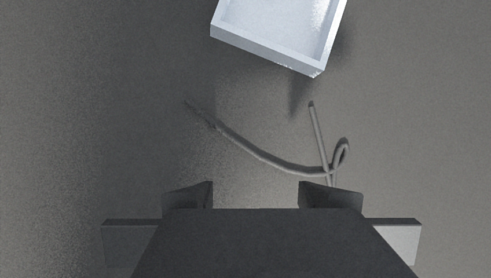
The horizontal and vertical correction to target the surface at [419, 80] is 5.9 inches to the right and 2.5 inches up.
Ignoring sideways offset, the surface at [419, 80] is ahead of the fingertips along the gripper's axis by 3.5 inches.
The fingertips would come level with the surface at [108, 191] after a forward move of 1.2 inches.
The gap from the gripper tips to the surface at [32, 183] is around 6.1 inches.
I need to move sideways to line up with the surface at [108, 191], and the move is 4.1 inches to the left.
